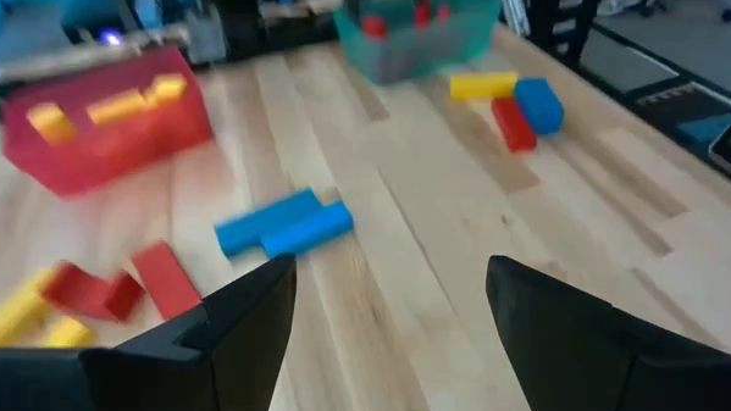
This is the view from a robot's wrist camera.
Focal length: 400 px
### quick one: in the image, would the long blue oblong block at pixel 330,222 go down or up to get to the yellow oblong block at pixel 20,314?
down

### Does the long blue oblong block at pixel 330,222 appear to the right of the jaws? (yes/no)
no

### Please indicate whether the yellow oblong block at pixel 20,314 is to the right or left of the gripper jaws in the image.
left

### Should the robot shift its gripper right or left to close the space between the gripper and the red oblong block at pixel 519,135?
right

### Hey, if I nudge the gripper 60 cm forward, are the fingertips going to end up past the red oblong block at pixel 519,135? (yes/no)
yes

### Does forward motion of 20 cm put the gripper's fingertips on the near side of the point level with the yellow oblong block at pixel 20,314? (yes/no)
no

